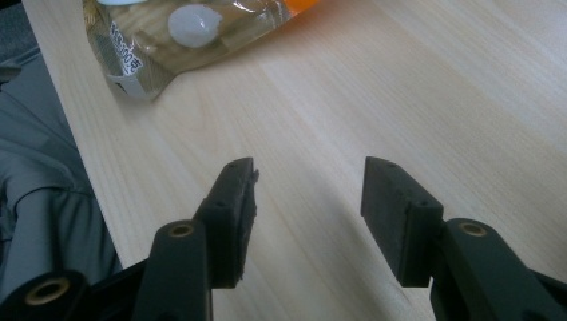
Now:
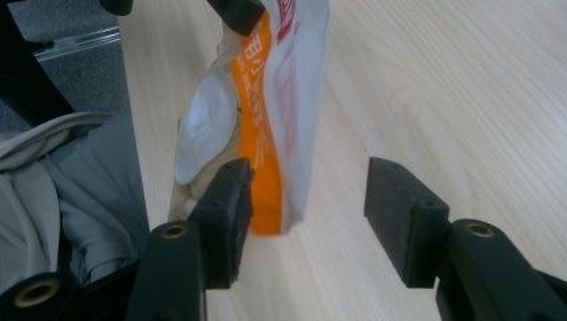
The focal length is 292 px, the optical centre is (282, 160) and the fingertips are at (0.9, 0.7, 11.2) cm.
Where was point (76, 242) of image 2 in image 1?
out of view
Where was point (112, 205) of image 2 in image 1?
[43, 147]
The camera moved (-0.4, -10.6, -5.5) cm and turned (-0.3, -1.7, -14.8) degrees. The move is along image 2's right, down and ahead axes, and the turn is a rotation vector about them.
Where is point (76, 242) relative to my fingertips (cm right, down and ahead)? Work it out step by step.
Match in image 1: out of view, so can't triangulate
Depth by eye ≈ 25.3 cm
Right of the camera ≈ -18.1 cm
Down from the camera ≈ 7.2 cm
From the fingertips = (right, down, depth) − fingertips = (-18.1, 7.2, 25.3) − (0.9, 0.7, 11.2) = (-19.0, 6.5, 14.1) cm
Between the fingers? no
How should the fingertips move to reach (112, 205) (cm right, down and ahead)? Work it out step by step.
Match in image 1: (43, 147)
Lens distortion: small
Corrected for the turn = (43, 147) rotated by (0.3, 1.7, 14.8) degrees = (68, 88)
Shift in y = 88 − 205 = -117 px
Pixels from centre = 88 − 160 = -72 px
Depth = (focal length × move down − pixels from centre × move ahead) ÷ shift = (292 × (-10.6) − (-72) × (-5.5)) ÷ (-117) = (-3095.2 − 396) ÷ (-117) = -3491.2 ÷ (-117) = 29.8 cm
Right of the camera ≈ -17.5 cm
Down from the camera ≈ 4.6 cm
From the fingertips = (right, down, depth) − fingertips = (-17.5, 4.6, 29.8) − (0.9, 0.7, 11.2) = (-18.4, 3.9, 18.6) cm
Between the fingers? no
